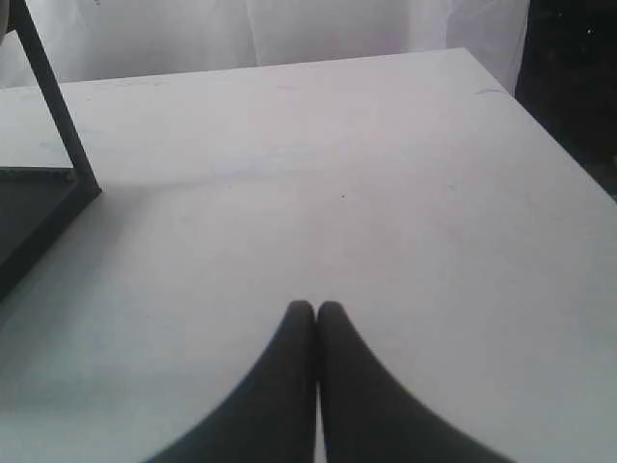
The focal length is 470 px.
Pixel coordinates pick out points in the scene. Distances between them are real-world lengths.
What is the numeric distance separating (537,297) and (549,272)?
1.09 inches

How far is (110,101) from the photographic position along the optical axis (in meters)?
0.587

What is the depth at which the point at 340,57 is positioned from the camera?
73.8 centimetres

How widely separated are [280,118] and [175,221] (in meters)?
0.194

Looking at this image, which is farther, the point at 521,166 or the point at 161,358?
the point at 521,166

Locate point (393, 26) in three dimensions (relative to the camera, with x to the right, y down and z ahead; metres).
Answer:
(0.130, -0.276, 0.717)

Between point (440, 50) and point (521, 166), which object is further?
point (440, 50)

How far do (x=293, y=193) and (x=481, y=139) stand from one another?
0.657ft

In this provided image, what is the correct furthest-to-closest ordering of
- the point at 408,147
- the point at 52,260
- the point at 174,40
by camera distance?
the point at 174,40 > the point at 408,147 > the point at 52,260

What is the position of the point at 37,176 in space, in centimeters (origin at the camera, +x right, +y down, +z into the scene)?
(-24.6, -3.1, 43.7)

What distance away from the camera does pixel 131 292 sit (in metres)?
0.332

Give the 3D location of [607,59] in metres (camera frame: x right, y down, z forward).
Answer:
(0.816, -0.410, 1.301)

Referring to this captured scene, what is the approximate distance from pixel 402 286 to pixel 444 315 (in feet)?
0.113

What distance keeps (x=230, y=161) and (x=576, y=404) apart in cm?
33.7

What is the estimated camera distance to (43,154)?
0.494m

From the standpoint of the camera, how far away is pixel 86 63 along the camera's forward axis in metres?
0.728

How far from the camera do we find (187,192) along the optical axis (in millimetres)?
426

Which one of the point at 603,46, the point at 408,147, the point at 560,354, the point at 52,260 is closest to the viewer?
the point at 560,354

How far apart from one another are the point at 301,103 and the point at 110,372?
1.214 feet

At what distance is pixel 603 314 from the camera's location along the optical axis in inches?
11.67

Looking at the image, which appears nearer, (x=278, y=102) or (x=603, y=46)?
(x=278, y=102)

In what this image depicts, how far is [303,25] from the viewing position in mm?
712

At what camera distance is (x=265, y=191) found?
42.1 centimetres
